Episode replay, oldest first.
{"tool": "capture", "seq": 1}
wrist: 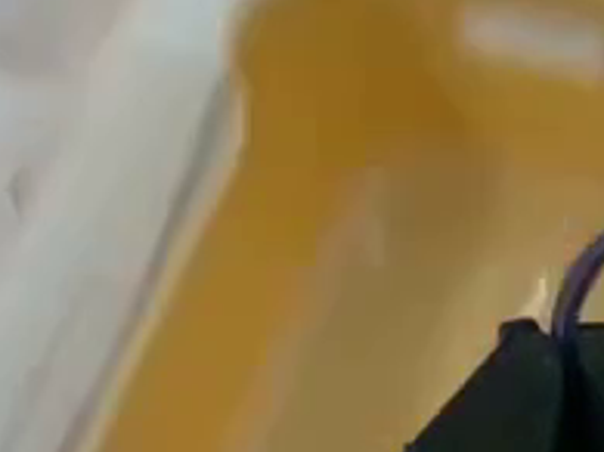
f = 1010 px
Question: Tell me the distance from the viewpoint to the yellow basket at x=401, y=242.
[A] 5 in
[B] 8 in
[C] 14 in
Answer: B

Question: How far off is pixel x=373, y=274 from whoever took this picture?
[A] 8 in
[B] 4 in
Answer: A

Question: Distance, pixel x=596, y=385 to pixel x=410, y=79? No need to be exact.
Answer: 5 in

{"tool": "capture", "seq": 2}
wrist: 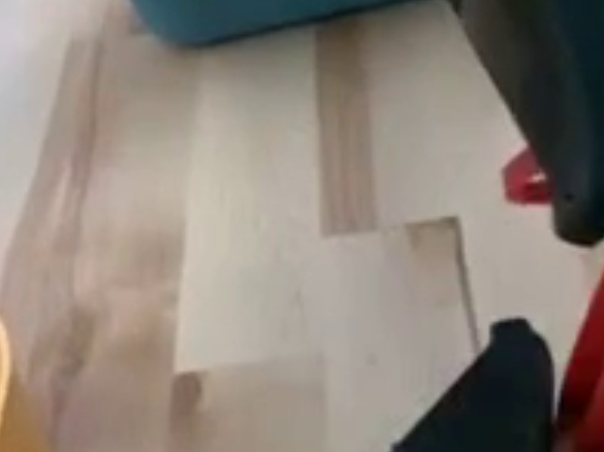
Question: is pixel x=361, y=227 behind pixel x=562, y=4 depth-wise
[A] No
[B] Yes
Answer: B

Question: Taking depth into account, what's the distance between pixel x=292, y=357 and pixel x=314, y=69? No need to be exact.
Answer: 5 in

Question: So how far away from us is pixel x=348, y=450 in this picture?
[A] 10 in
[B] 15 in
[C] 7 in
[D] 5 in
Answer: A

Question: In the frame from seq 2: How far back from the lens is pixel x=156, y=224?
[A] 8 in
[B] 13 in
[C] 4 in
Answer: B

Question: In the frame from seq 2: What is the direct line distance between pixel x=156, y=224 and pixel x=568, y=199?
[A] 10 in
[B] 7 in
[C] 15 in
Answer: A

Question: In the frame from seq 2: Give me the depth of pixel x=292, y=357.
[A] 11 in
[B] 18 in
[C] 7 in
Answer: A

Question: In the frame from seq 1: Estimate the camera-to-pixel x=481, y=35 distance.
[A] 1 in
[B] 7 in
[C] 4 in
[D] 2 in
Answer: B

